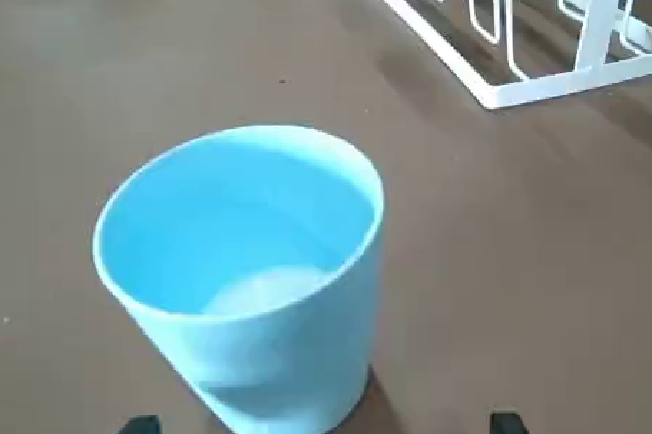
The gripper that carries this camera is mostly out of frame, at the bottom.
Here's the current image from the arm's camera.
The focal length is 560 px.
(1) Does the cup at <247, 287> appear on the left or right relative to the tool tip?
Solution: left
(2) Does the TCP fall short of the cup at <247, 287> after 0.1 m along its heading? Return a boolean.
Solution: false
